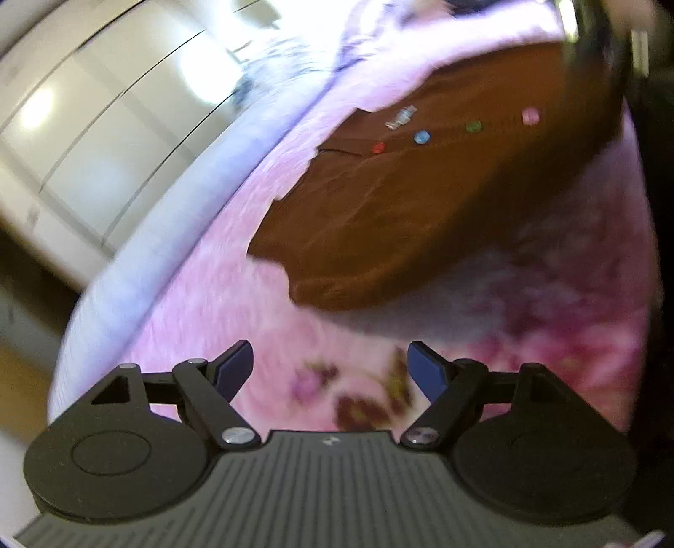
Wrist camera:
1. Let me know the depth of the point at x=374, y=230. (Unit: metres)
The distance from the camera to the point at x=374, y=230 is 0.269 metres.
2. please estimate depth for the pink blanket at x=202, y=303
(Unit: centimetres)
The pink blanket at x=202, y=303 appears at a camera distance of 48.1 centimetres.
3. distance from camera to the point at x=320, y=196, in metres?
In this image, the depth of the point at x=320, y=196 is roughly 0.416 metres.
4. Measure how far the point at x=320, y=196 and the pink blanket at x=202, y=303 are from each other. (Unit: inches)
distance from the point at x=320, y=196 to the pink blanket at x=202, y=303 is roughly 10.1 inches
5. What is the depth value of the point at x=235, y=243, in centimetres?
The z-distance from the camera to the point at x=235, y=243 is 54.2 centimetres.
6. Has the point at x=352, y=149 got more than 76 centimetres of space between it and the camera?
no
